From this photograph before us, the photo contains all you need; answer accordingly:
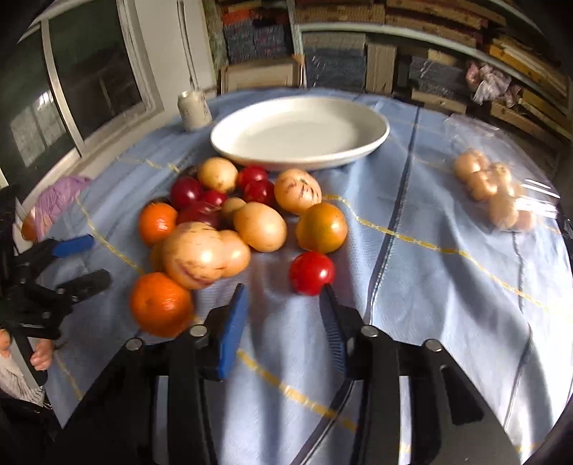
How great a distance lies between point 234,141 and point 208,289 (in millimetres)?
240

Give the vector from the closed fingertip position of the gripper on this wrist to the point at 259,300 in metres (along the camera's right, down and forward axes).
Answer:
(-0.019, 0.012, 0.029)

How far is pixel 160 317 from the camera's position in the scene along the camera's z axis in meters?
0.124

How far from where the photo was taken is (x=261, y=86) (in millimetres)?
1246

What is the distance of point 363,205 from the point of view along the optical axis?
20.9 cm

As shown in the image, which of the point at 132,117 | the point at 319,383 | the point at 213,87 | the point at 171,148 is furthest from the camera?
the point at 213,87

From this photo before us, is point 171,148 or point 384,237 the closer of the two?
point 384,237

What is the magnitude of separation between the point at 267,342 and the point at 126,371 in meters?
0.100

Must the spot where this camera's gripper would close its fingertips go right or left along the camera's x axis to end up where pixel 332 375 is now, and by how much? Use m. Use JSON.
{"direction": "right", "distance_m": 0.031}

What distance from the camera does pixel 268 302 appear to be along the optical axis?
156 millimetres

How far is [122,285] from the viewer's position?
0.592 feet

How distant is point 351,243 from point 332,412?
128 millimetres

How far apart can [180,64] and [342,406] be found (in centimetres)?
175.4

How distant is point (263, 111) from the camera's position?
364 millimetres

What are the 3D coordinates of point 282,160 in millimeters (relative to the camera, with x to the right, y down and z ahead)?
(-1, -76, 215)

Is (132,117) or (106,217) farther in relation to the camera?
(132,117)

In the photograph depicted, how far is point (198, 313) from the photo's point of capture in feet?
0.510

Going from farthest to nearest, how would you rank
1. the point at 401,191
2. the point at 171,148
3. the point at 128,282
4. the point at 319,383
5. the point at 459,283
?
the point at 171,148 > the point at 401,191 > the point at 128,282 > the point at 459,283 > the point at 319,383

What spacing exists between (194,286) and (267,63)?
155.5 centimetres

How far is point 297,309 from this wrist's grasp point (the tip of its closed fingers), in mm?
28

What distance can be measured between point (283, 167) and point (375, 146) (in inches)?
4.38

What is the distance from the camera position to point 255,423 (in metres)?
0.099

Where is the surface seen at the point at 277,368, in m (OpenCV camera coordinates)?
(-0.004, 0.086, 0.124)

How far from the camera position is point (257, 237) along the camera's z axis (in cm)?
16.7

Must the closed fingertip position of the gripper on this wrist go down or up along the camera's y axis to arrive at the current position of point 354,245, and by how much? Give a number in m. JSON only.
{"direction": "up", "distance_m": 0.029}

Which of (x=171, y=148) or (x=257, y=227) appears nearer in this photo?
(x=257, y=227)

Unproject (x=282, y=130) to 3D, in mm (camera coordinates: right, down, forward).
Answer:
(-1, -177, 339)
